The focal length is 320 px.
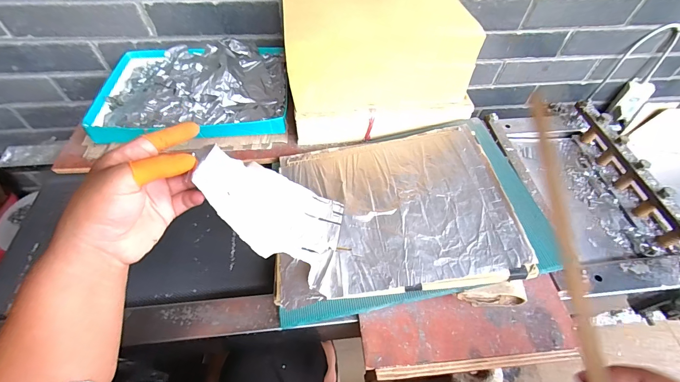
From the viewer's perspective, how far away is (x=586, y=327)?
0.249 meters

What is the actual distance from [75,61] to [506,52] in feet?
2.859

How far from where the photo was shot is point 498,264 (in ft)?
1.074

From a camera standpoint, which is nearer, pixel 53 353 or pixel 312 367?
pixel 53 353

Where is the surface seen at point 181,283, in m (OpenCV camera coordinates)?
(-0.198, 0.116, 0.397)

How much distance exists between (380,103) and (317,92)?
0.094 metres

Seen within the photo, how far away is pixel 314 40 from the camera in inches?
15.21

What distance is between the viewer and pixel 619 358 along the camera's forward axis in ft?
3.009

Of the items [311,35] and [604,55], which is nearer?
[311,35]

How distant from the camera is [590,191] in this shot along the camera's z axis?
1.606 feet

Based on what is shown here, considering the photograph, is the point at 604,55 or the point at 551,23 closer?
the point at 551,23

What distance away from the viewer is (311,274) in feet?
1.109

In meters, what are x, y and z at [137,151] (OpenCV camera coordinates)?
(-0.178, -0.035, 0.279)

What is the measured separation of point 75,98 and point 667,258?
1061mm

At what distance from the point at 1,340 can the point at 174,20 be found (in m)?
0.535

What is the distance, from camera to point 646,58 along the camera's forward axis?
75.2 centimetres

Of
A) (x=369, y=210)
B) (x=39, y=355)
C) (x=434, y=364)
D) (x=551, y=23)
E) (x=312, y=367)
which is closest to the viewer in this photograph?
(x=39, y=355)

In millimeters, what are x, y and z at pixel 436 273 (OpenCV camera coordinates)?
(101, 86, 332)

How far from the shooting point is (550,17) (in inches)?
24.85

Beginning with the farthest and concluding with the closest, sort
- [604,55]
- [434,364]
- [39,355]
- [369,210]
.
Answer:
[604,55], [369,210], [434,364], [39,355]

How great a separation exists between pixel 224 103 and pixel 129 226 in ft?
1.018

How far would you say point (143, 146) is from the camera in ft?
0.938

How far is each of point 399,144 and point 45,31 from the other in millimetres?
639
